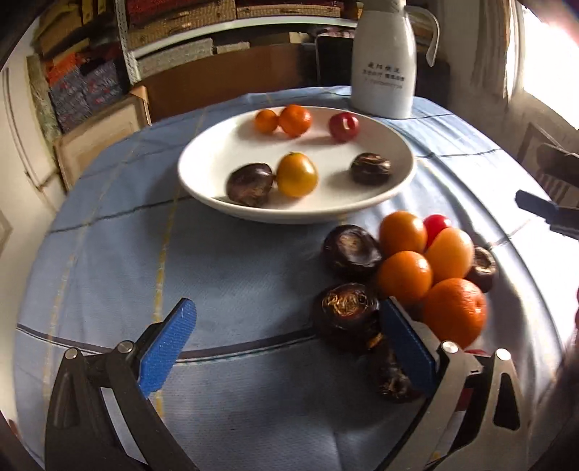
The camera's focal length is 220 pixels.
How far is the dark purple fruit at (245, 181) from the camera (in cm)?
17.4
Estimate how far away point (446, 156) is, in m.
0.27
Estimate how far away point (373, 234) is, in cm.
17.4
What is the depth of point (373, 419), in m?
0.09
